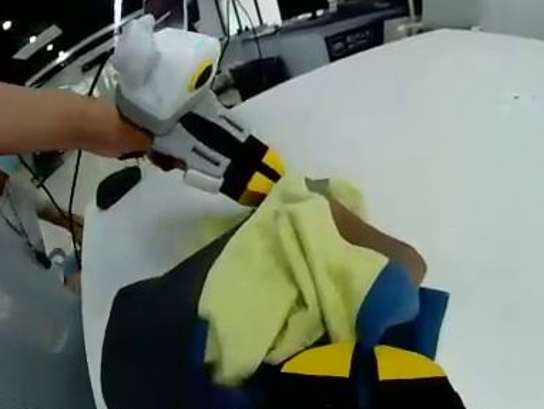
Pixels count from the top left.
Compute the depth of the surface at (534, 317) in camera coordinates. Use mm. 112mm
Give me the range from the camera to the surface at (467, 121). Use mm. 290mm
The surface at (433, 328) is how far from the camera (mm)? 133mm
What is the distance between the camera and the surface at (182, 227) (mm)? 321mm
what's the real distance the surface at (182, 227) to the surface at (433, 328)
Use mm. 265mm
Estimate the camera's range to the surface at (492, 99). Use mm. 318mm
